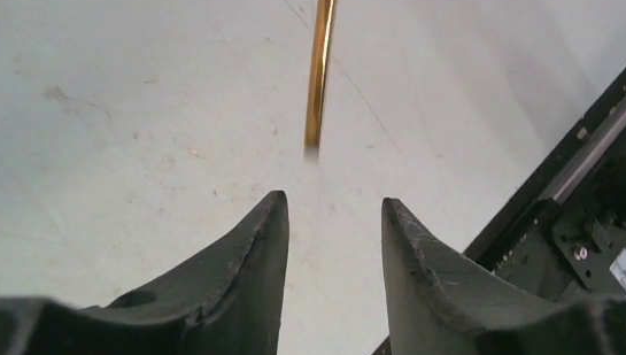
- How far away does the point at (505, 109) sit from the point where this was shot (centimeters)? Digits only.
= 43.3
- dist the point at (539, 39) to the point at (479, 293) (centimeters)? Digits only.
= 45.4
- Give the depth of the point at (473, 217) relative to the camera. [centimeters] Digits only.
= 40.5
